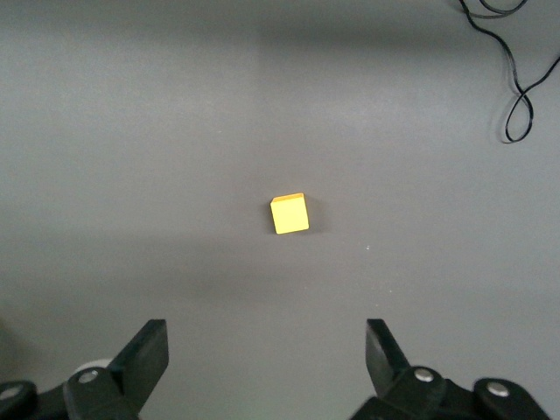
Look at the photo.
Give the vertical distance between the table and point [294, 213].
5.1 cm
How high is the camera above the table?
55.3 cm
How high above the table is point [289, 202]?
5.1 cm
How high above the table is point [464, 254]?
0.0 cm
